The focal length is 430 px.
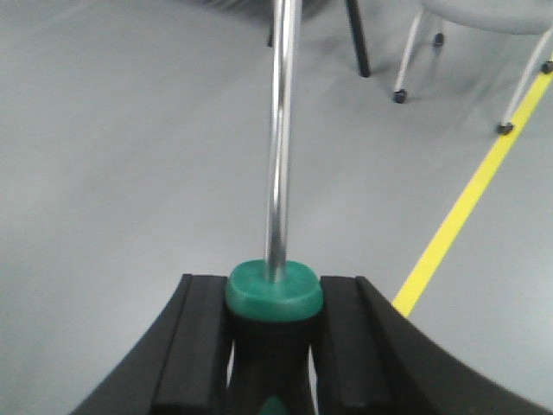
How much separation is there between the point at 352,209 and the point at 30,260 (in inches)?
44.74

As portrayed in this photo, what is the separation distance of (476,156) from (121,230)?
134.9 cm

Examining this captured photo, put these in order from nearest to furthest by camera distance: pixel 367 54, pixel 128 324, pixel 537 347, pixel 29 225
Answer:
pixel 537 347, pixel 128 324, pixel 29 225, pixel 367 54

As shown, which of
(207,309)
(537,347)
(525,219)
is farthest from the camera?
(525,219)

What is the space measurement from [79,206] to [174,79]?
0.823 m

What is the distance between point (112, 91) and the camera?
6.946ft

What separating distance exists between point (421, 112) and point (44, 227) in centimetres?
155.8

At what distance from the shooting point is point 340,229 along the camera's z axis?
1.467 metres

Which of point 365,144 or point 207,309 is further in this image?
point 365,144

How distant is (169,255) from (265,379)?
4.662 ft

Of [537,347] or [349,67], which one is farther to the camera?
[349,67]

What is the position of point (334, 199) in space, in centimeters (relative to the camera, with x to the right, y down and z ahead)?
(20.7, 1.9, 155.6)

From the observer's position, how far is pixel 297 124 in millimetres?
1738

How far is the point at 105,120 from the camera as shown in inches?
77.58

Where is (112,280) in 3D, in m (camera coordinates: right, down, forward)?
(-0.545, 0.286, 1.422)

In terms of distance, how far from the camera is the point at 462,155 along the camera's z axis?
1652 millimetres

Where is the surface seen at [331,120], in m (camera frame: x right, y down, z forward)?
(0.230, -0.315, 1.839)

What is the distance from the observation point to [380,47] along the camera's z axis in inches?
85.54

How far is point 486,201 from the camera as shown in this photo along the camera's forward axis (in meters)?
1.500

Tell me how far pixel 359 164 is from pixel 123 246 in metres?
0.921

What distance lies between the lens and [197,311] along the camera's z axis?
98 mm

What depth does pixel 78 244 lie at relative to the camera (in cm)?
153.1
